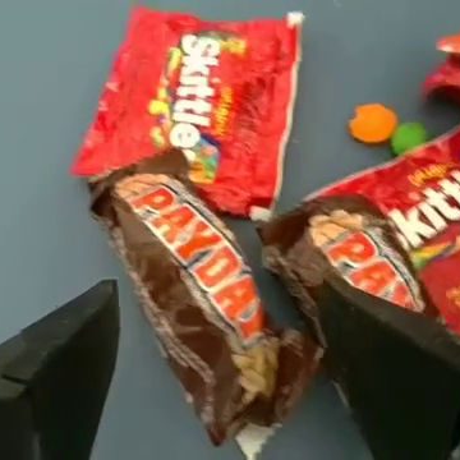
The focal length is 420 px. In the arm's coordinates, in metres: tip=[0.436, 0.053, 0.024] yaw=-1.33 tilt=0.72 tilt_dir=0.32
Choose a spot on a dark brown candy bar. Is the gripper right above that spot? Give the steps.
Dark brown candy bar: at (205, 303)
Going straight down, the gripper lands at: (221, 306)
Gap right in the image ≈ -0.005 m
Gap up in the image ≈ 0.001 m
Image right, in the arm's axes = (cos(yaw), sin(yaw)) = (cos(-1.33), sin(-1.33)) = (0.238, -0.971)
Image up, in the arm's axes = (-sin(yaw), cos(yaw)) = (0.971, 0.238)
Move = gap right * image right + gap up * image up = -0.005 * (0.238, -0.971) + 0.001 * (0.971, 0.238) = (0.000, 0.005) m
Target = tip + move = (0.436, 0.053) + (0.000, 0.005) = (0.436, 0.058) m
Distance to move = sqrt(0.000^2 + 0.005^2) = 0.005 m
Lined up (within 0.02 m)? 0.005 < 0.02, so yes
